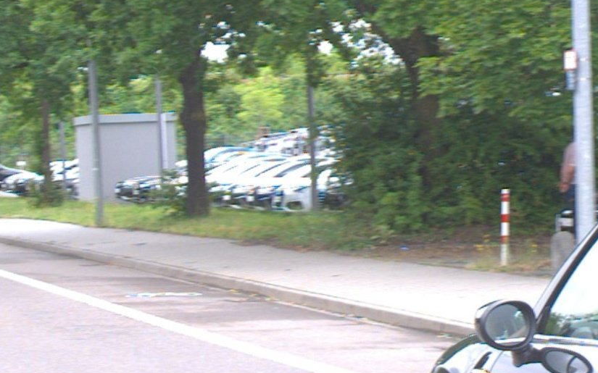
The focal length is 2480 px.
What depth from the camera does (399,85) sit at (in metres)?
37.5

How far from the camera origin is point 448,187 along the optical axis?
3786 cm

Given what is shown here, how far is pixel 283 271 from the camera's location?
32.5 meters

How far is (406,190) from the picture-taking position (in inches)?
1460

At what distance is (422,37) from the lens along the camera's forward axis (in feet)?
107

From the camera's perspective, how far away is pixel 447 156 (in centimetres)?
3789

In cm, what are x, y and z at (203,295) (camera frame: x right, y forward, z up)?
(-116, 3008, -131)

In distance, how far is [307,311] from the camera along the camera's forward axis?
26944 mm

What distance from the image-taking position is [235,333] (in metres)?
23.7

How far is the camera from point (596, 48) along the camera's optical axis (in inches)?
1052
